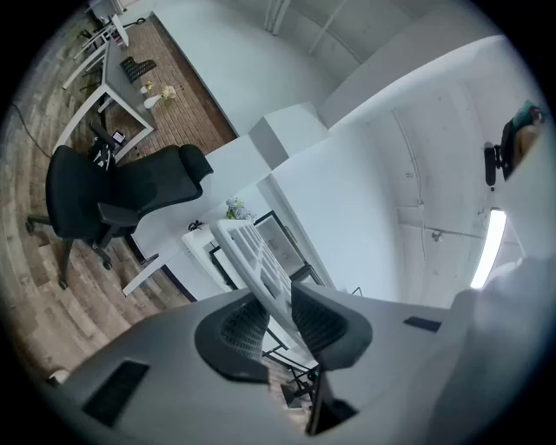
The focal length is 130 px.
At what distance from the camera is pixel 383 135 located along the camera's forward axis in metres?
1.30

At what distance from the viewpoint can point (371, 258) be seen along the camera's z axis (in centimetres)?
155.9

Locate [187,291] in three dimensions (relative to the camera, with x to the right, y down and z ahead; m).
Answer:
(-0.923, 0.719, 1.066)

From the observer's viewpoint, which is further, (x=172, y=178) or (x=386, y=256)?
(x=386, y=256)

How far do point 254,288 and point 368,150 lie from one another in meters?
2.05

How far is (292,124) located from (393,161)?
1.56m

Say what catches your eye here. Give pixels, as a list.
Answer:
- shelf (253,253)

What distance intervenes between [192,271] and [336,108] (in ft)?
6.30

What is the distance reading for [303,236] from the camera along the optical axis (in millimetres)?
1313

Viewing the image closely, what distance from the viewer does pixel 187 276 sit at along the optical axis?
3.483 feet

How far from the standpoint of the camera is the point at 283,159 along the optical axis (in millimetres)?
955

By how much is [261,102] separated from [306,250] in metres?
1.55

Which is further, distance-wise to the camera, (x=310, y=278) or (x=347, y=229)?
(x=347, y=229)

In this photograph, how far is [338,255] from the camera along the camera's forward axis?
1.37 metres

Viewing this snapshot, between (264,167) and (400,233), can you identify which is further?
(400,233)

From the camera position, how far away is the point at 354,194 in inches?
54.27

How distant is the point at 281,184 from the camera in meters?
1.12

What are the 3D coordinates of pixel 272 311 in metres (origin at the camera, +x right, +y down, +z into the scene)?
(-0.005, 0.065, 0.082)
